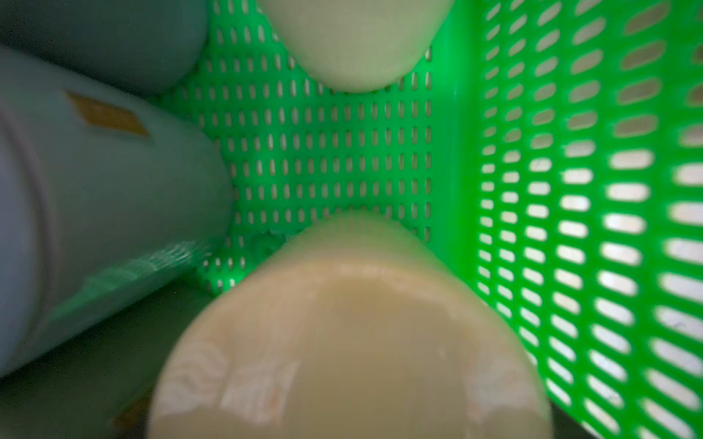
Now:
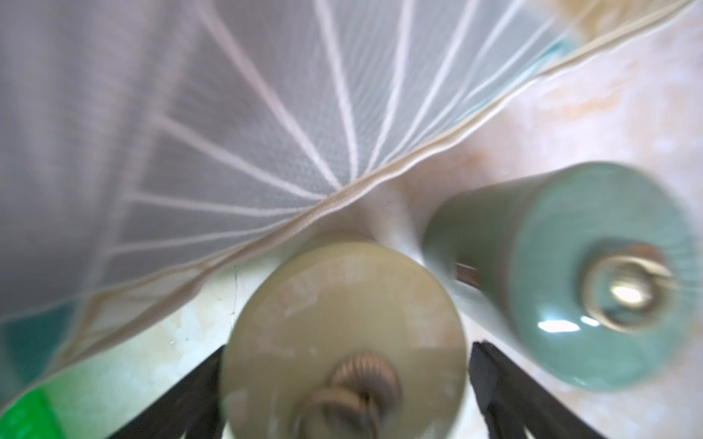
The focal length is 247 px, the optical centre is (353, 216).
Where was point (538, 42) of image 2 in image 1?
out of view
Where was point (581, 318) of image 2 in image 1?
out of view
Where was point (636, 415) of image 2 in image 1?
out of view
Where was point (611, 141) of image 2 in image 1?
out of view
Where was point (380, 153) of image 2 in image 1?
out of view
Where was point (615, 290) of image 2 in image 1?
out of view
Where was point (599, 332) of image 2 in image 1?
out of view
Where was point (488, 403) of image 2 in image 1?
moved
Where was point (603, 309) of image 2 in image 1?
out of view
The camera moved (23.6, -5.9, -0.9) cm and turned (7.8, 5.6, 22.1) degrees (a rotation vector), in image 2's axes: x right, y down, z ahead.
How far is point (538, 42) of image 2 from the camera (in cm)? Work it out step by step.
Match in image 1: out of view, so can't triangulate
Depth by eye ≈ 6.0 cm
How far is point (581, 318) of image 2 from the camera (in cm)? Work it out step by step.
Match in image 1: out of view, so can't triangulate
Depth by eye ≈ 8.2 cm
